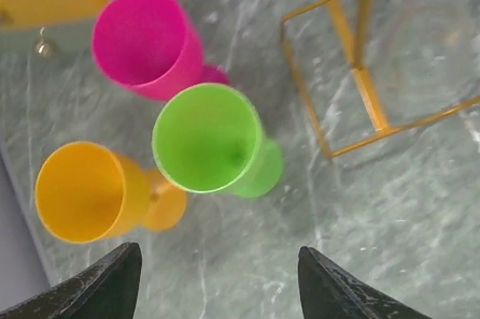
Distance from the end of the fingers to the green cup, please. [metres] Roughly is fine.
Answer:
0.26m
